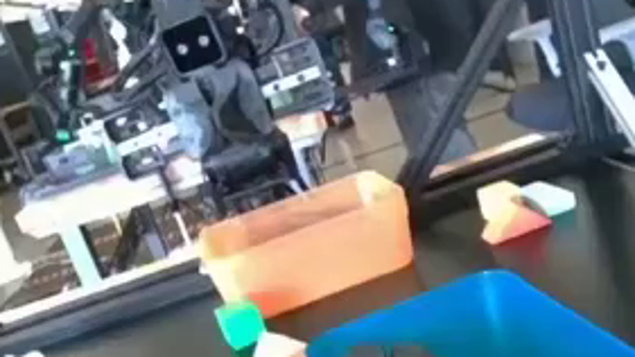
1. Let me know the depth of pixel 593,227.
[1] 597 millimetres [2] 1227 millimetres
[1]
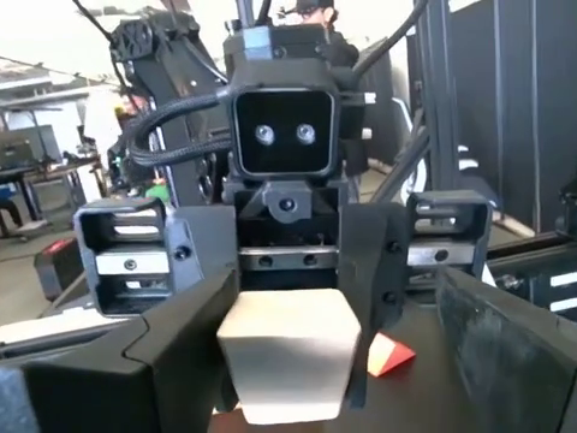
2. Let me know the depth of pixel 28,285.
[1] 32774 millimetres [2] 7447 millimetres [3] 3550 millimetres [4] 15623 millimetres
[3]
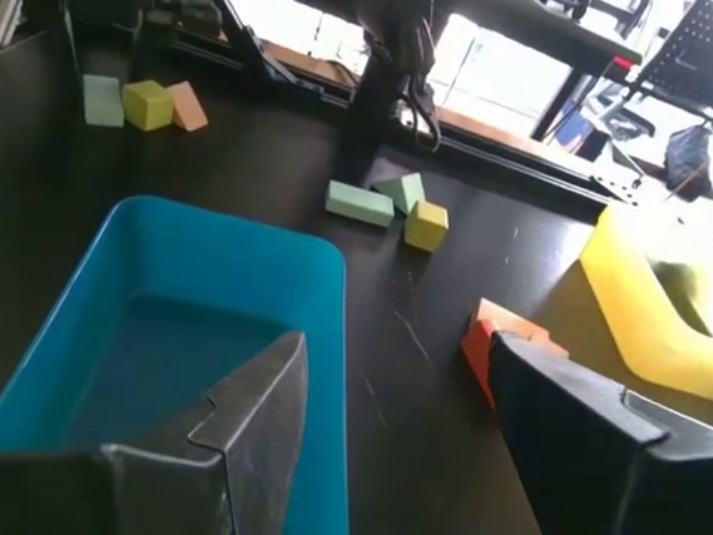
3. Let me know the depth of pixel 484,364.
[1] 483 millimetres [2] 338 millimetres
[2]
